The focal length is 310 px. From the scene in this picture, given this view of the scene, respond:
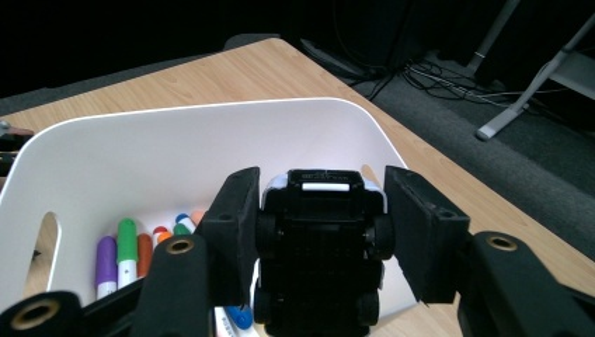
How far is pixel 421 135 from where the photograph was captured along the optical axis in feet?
4.997

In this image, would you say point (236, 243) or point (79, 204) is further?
point (79, 204)

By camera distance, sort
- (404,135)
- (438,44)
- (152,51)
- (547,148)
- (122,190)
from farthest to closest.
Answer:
(438,44), (547,148), (152,51), (404,135), (122,190)

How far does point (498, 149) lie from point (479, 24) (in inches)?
33.63

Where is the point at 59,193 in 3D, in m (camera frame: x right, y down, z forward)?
(-0.177, 0.018, 0.226)

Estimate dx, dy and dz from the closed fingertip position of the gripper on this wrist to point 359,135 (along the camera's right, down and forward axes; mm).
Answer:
(49, -37, 168)

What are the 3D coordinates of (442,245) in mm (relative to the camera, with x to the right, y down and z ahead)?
(34, 18, 71)

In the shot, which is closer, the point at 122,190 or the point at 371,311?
the point at 371,311

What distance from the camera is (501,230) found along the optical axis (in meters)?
0.389

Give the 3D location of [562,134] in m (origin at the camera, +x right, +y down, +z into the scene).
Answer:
(1.477, -0.192, 1.687)

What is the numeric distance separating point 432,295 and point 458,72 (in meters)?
2.249

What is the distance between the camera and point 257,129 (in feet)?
0.910

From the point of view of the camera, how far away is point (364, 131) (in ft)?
0.900

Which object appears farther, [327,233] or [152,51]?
[152,51]

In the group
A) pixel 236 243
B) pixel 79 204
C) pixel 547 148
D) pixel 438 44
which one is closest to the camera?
pixel 236 243

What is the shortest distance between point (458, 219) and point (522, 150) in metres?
1.856

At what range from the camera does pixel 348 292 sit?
0.090 metres

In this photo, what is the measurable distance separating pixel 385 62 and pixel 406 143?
1329 millimetres

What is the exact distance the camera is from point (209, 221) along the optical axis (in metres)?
0.070

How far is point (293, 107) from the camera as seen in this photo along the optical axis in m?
0.269

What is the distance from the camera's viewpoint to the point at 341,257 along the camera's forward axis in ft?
0.292

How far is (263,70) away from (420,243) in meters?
0.515

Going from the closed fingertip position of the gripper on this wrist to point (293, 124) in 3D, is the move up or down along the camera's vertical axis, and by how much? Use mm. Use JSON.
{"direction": "up", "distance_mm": 48}

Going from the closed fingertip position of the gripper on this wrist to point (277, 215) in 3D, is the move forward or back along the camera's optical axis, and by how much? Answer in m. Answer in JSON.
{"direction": "back", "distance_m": 0.021}

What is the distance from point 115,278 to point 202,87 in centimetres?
32.2

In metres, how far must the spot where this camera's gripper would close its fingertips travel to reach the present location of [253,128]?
0.175

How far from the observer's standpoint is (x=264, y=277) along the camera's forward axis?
91mm
